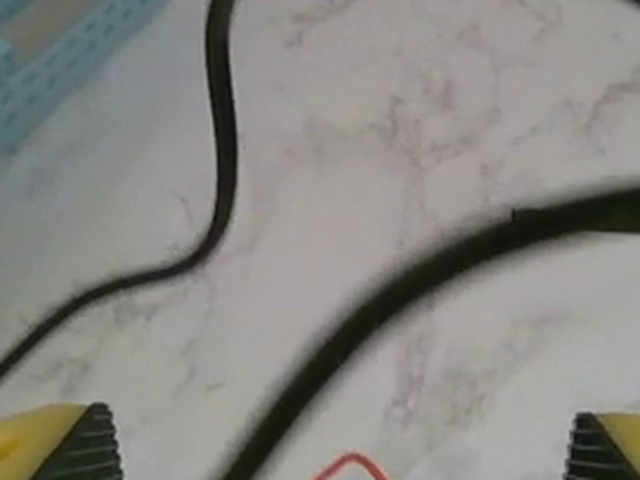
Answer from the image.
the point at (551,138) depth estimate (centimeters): 50.0
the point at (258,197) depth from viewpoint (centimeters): 45.2
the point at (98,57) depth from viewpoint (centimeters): 47.1
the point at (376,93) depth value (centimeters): 49.9
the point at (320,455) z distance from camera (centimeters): 38.9
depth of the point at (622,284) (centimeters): 45.6
